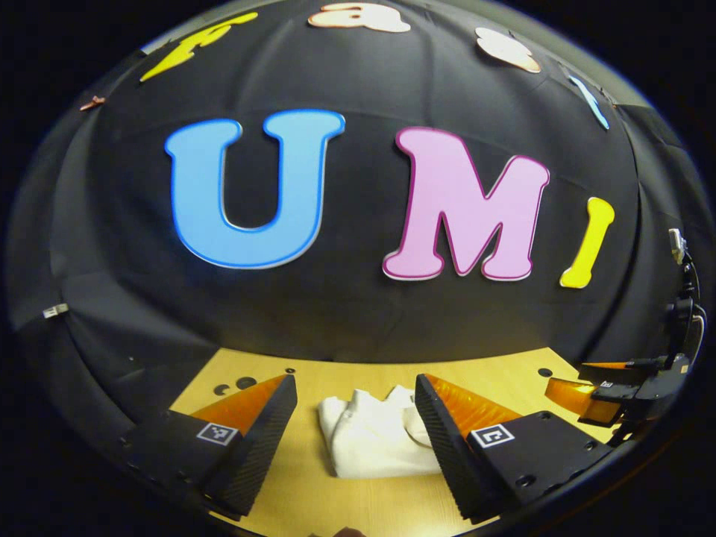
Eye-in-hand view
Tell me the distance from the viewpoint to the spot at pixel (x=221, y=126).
about 29.3 centimetres

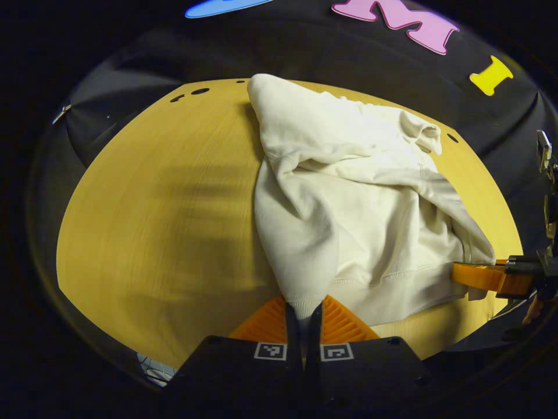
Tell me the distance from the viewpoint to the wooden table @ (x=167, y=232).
about 17.1 centimetres

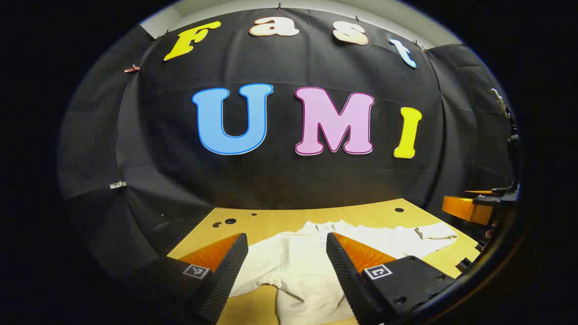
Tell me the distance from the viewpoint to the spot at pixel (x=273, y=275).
about 29.5 centimetres

